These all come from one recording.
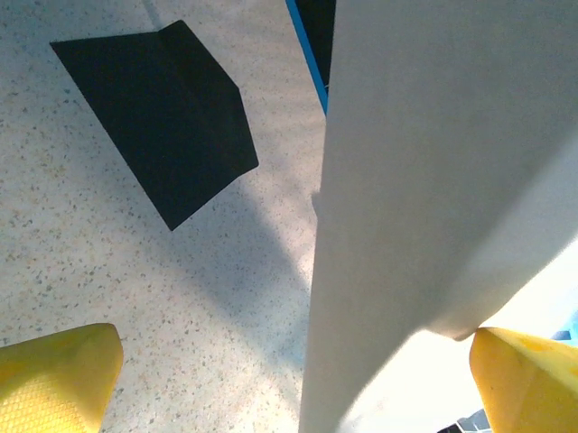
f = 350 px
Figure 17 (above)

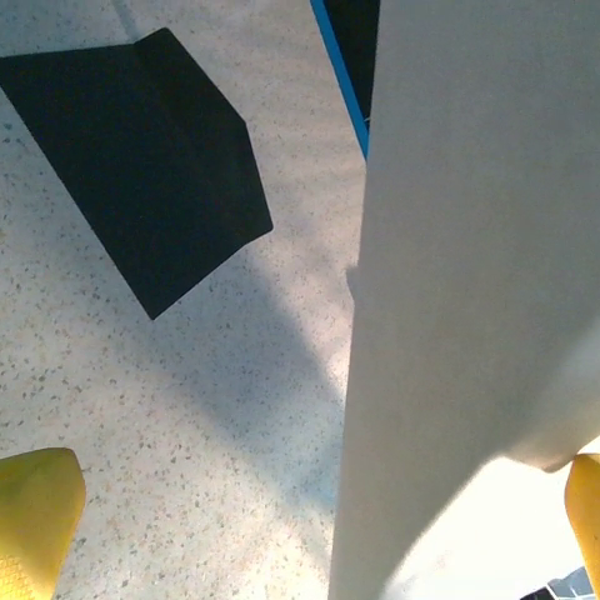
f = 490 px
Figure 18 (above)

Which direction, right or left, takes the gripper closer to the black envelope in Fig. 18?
left
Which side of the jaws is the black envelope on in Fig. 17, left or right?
left
